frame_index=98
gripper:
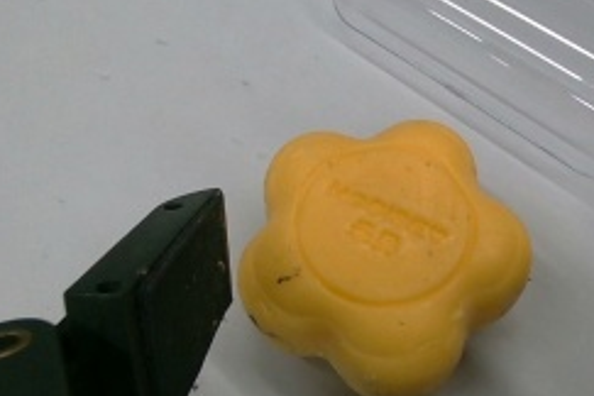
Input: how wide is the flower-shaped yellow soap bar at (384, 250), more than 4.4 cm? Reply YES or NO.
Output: YES
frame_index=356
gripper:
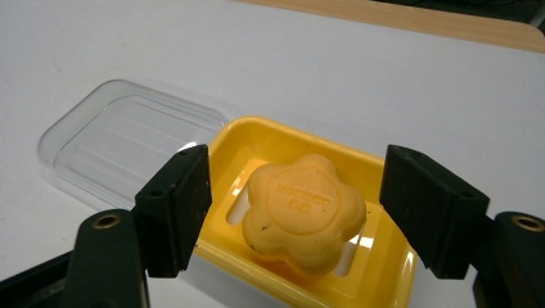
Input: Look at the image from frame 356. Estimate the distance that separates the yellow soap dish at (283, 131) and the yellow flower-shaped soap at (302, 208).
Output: 6.0 cm
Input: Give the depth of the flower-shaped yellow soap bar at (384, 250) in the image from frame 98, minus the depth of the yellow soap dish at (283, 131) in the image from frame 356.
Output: -7.0 cm
